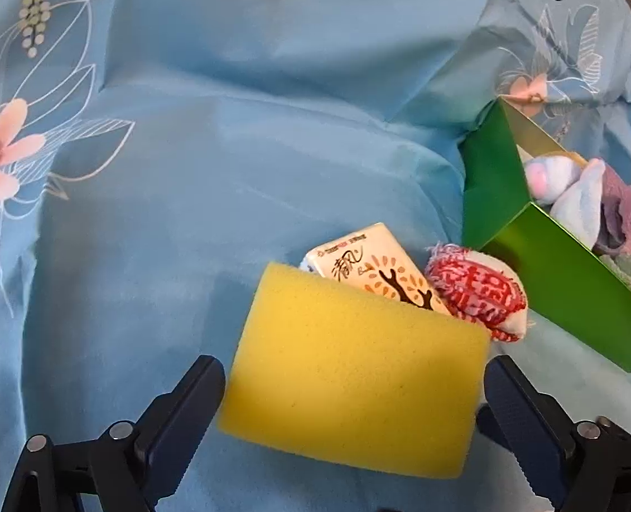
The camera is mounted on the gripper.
additional distance the spot at pixel (481,166) beyond the spot at pixel (214,326)	116 mm
additional distance the spot at pixel (386,206) beyond the spot at pixel (94,365)	121 mm
distance to the spot at pixel (99,281) minus distance to the spot at pixel (278,368)	26 mm
the spot at pixel (222,480) depth estimate	110 mm
